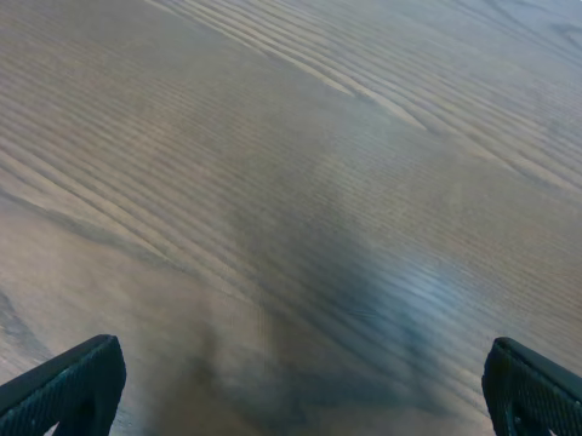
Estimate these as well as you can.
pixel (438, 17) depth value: 384 mm
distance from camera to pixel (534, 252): 246 mm
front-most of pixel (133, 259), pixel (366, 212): Pixel (133, 259)
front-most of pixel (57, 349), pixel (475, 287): Pixel (57, 349)
